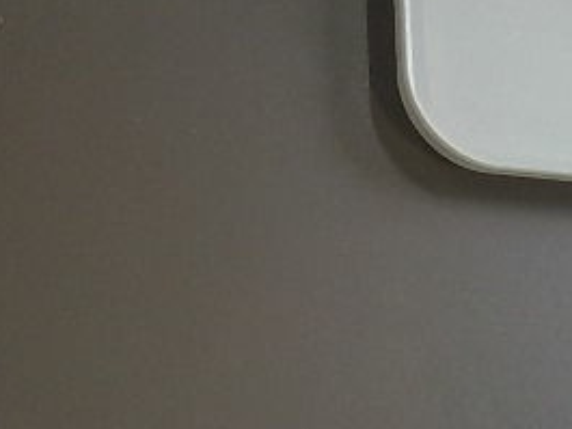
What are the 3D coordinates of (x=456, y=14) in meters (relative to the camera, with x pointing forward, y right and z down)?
(0.382, 0.064, -0.075)

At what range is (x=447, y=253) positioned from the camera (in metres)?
0.352

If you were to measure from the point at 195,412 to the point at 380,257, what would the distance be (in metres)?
0.085

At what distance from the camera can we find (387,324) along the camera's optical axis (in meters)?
0.336

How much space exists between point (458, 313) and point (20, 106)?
160mm

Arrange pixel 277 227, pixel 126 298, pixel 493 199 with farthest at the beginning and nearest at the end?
1. pixel 493 199
2. pixel 277 227
3. pixel 126 298

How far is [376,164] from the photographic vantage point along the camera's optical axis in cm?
35.3

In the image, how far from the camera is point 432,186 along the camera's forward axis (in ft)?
1.175

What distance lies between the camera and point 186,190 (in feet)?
1.071

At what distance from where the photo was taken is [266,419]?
31.2cm

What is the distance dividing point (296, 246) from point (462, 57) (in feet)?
0.335

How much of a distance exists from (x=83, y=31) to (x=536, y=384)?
195mm

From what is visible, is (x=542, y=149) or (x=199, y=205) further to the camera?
(x=542, y=149)

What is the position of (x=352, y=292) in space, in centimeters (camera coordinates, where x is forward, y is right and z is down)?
(33.5, 2.2, 2.6)

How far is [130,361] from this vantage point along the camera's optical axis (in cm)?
30.4

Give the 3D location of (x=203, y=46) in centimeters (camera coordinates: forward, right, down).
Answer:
(34.4, -2.8, -5.6)

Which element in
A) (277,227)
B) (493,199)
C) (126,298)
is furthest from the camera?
(493,199)

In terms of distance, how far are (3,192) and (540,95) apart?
0.201m

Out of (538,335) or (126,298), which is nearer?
(126,298)

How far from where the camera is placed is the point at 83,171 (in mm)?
317

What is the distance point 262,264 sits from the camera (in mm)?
328

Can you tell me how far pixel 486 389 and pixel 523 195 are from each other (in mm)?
75

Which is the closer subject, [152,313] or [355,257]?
[152,313]
